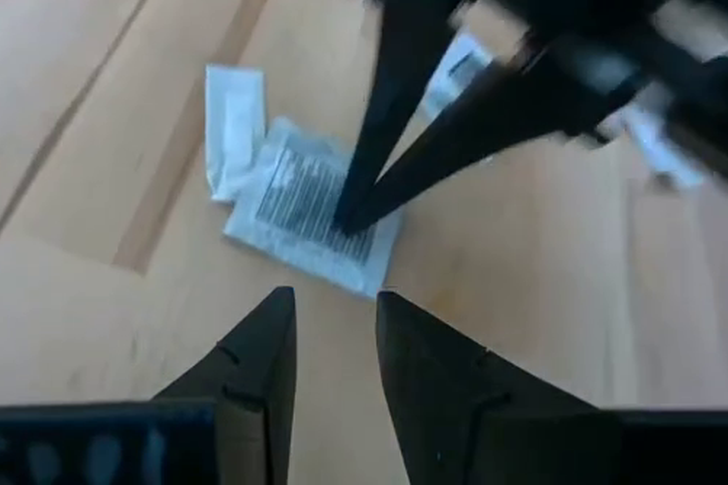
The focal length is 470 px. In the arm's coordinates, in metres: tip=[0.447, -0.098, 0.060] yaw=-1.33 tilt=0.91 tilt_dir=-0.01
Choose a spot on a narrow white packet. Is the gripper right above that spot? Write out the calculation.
Narrow white packet: at (234, 102)
Spot straight below the gripper: (293, 355)
Offset right in the image ≈ -0.026 m
Offset up in the image ≈ 0.092 m
Image right, in the arm's axes = (cos(yaw), sin(yaw)) = (cos(-1.33), sin(-1.33)) = (0.238, -0.971)
Image up, in the arm's axes = (-sin(yaw), cos(yaw)) = (0.971, 0.238)
Move = offset right × image right + offset up × image up = -0.026 × (0.238, -0.971) + 0.092 × (0.971, 0.238) = (0.083, 0.047) m
Target = tip + move = (0.447, -0.098) + (0.083, 0.047) = (0.530, -0.051) m
Distance to move = √(0.083² + 0.047²) = 0.095 m
Lined up (within 0.02 m)? 0.095 ≥ 0.02, so no
